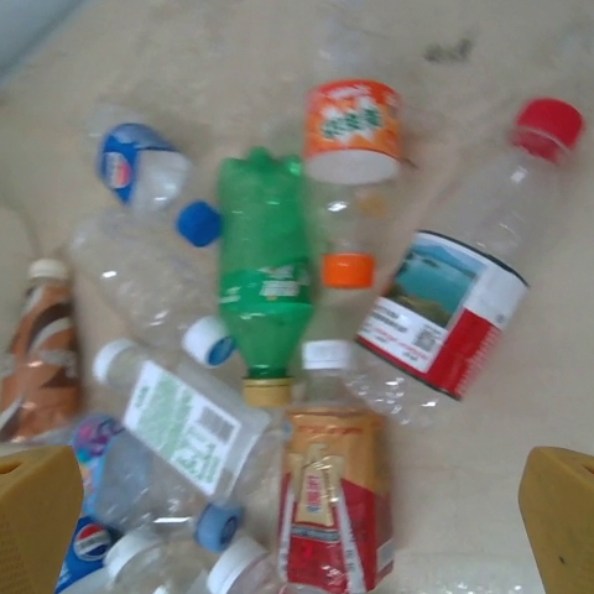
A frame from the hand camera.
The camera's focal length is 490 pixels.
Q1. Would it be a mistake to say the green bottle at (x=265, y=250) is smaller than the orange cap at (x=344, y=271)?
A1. yes

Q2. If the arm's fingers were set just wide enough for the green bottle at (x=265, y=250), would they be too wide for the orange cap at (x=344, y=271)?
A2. yes

